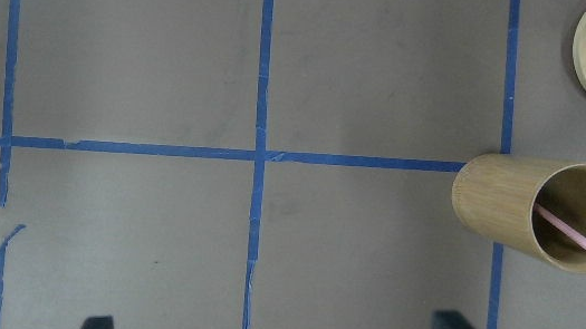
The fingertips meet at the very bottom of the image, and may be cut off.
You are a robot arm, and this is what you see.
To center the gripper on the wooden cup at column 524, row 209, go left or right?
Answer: Right!
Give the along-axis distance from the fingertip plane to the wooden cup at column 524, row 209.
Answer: Around 220 millimetres to go.
